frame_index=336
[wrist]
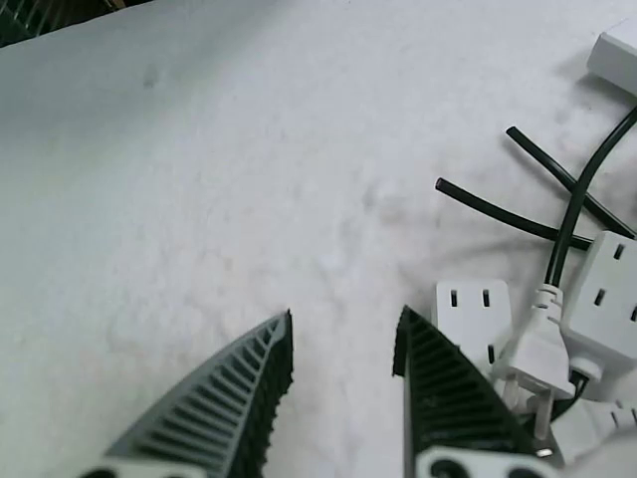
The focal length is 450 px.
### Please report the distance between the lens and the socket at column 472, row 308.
approx. 16.2 centimetres

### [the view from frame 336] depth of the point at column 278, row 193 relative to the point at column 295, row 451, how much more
approx. 5.5 centimetres

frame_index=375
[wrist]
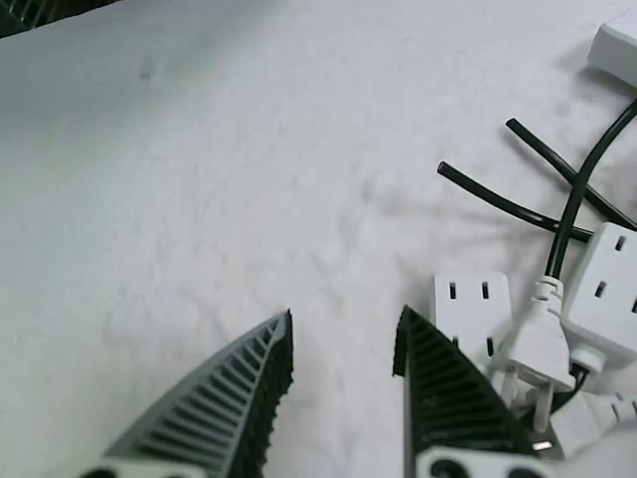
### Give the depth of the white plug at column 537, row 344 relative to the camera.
approx. 13.8 centimetres

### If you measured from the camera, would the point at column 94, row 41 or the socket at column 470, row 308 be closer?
the socket at column 470, row 308

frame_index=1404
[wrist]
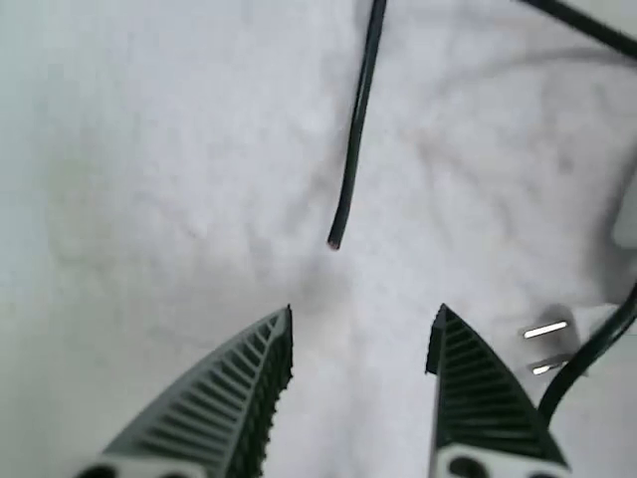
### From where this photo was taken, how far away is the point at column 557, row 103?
approx. 14.0 centimetres

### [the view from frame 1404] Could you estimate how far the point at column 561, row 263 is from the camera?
approx. 14.5 centimetres

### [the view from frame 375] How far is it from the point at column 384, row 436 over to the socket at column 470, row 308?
approx. 5.4 centimetres

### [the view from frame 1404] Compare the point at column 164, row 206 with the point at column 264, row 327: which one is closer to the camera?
the point at column 264, row 327

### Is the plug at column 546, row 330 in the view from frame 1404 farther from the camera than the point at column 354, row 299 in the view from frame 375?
no

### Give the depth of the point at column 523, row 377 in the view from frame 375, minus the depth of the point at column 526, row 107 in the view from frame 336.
-6.8 centimetres

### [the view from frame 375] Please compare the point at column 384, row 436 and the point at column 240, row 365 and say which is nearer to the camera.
the point at column 240, row 365

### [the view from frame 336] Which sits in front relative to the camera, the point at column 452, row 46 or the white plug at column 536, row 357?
the white plug at column 536, row 357

